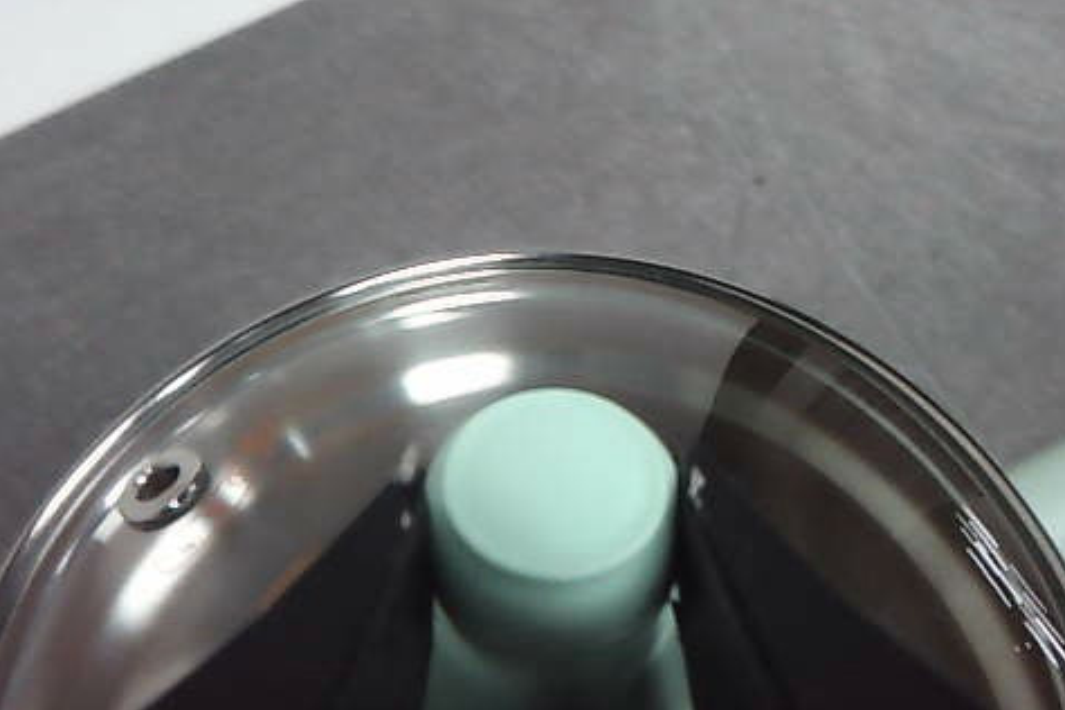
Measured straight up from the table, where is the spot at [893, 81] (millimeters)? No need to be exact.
Its height is 0 millimetres.

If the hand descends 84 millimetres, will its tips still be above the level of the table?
yep

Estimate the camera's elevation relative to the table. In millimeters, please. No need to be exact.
The camera is at 293 millimetres.

